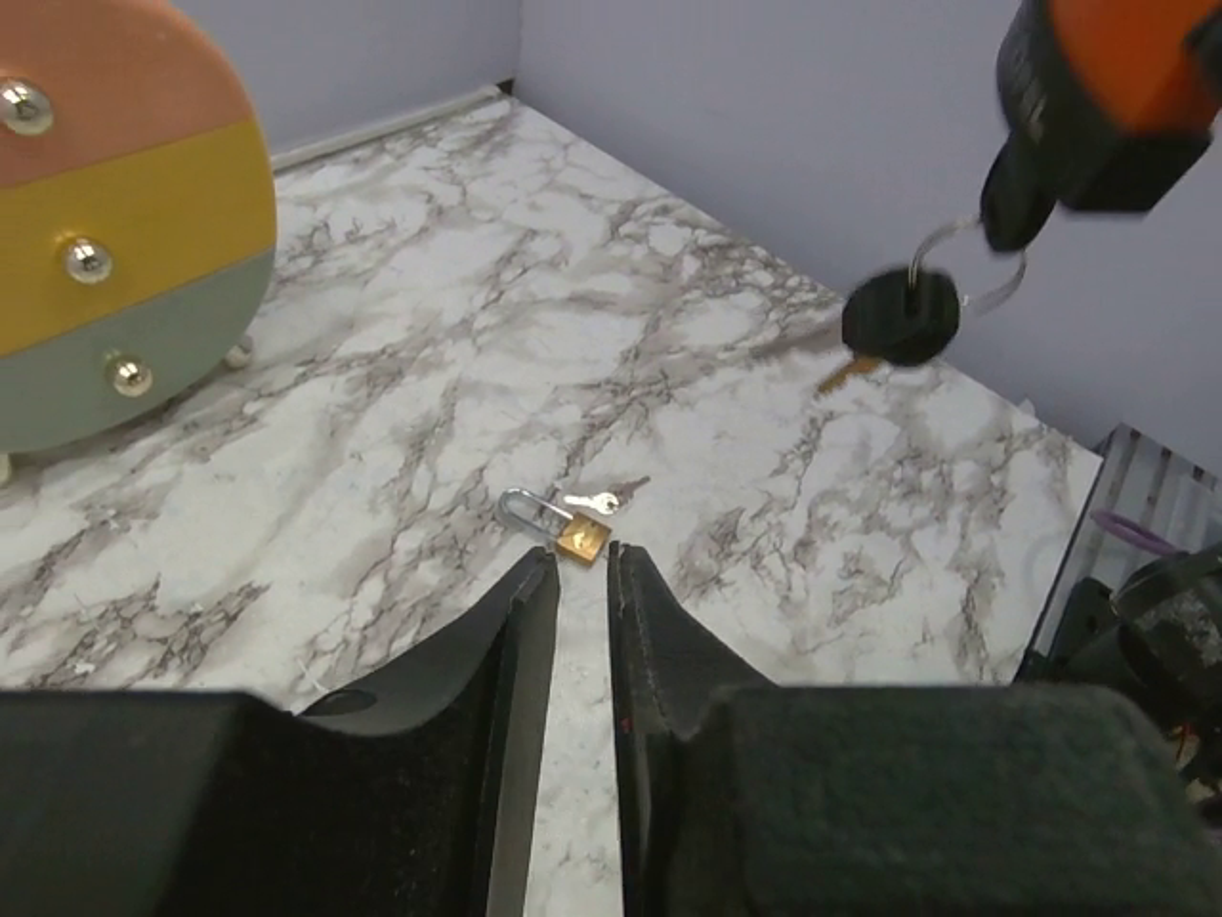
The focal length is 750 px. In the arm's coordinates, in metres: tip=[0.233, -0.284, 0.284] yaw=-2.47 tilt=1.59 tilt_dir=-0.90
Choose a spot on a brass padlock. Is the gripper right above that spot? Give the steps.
Brass padlock: at (583, 535)
Spot straight below the gripper: (485, 881)
Offset right in the picture ~ 0.041 m
Offset up in the picture ~ 0.195 m
Picture right, in the arm's axes = (cos(yaw), sin(yaw)) = (cos(-2.47), sin(-2.47)) = (-0.783, -0.622)
Picture up, in the arm's axes = (-sin(yaw), cos(yaw)) = (0.622, -0.783)
Move = offset right * picture right + offset up * picture up = 0.041 * (-0.783, -0.622) + 0.195 * (0.622, -0.783) = (0.089, -0.178) m
Target = tip + move = (0.233, -0.284) + (0.089, -0.178) = (0.322, -0.462) m
Length of the move = sqrt(0.089**2 + (-0.178)**2) = 0.199 m
Lined up (within 0.02 m)? 0.199 >= 0.02, so no
